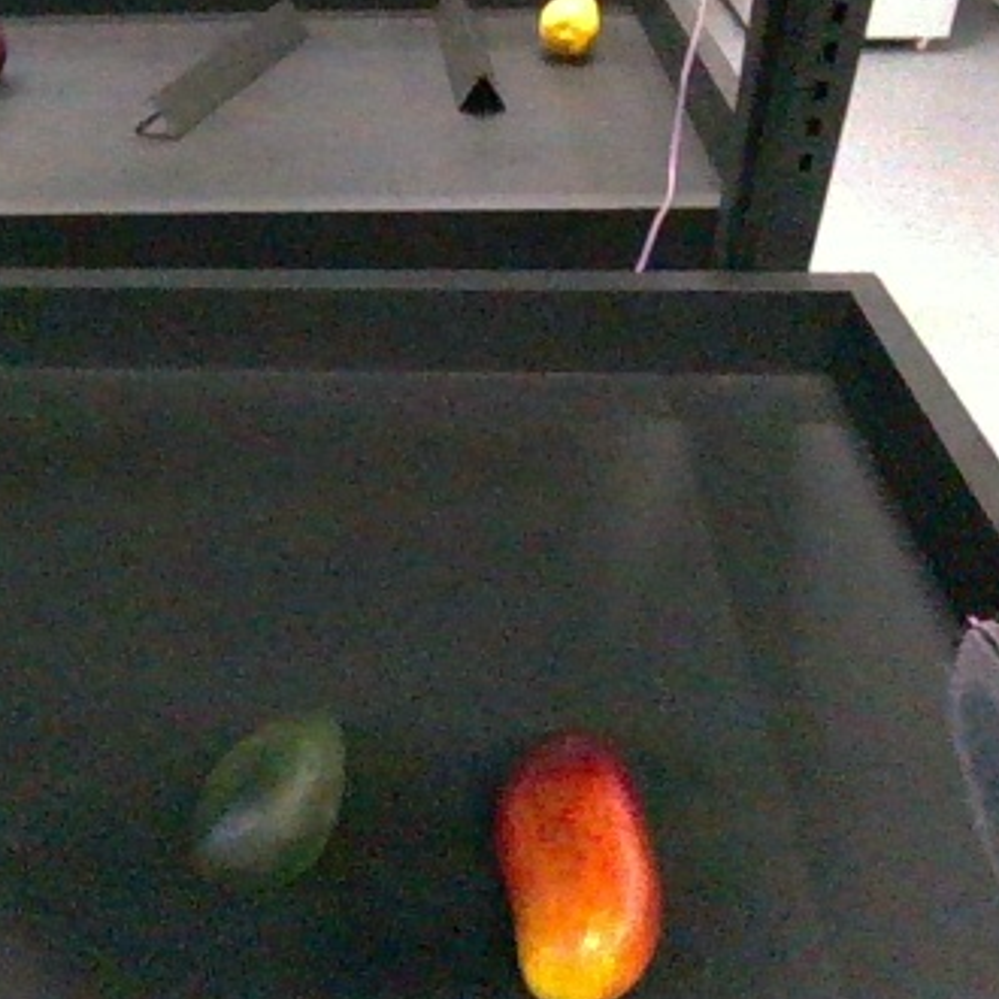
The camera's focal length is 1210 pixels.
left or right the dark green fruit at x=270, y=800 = left
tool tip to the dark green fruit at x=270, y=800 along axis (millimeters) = 279
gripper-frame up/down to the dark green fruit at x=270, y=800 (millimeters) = down 337
